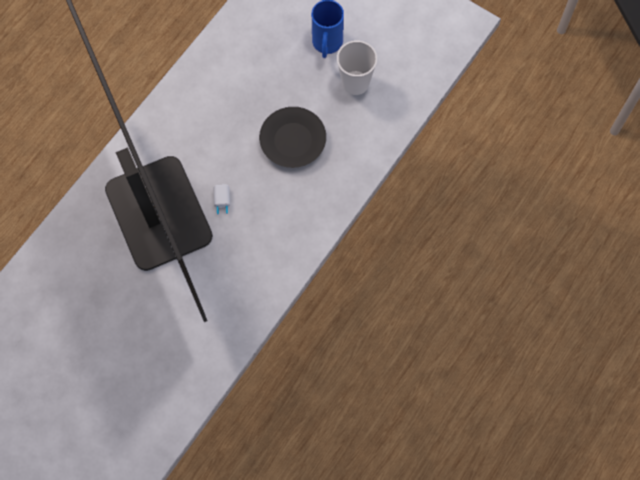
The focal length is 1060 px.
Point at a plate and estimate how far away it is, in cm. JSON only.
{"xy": [292, 137], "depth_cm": 226.4}
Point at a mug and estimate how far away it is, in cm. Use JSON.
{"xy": [327, 17], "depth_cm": 231.7}
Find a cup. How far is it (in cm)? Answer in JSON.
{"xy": [356, 64], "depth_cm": 229.4}
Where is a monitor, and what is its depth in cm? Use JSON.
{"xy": [168, 192], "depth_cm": 221.7}
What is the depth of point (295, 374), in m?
3.023
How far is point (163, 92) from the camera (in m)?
2.306
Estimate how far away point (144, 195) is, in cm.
203.9
